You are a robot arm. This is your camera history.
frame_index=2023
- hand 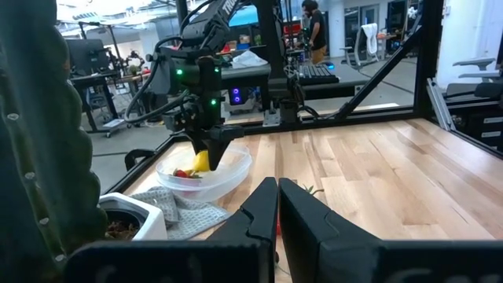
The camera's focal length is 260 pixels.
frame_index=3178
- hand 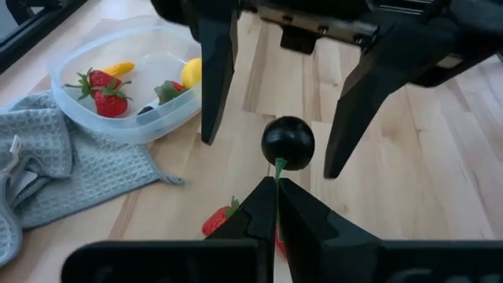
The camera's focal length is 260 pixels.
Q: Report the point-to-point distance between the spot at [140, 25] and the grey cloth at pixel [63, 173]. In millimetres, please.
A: 261 mm
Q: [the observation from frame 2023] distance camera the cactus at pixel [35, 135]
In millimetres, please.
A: 136 mm
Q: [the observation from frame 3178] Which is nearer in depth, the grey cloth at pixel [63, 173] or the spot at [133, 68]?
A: the grey cloth at pixel [63, 173]
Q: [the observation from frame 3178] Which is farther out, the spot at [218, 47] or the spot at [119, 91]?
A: the spot at [119, 91]
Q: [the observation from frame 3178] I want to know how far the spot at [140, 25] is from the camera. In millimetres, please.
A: 395 mm
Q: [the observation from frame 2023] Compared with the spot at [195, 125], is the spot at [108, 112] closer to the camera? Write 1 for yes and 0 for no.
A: 0
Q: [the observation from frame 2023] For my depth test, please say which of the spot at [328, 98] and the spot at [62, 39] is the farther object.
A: the spot at [328, 98]
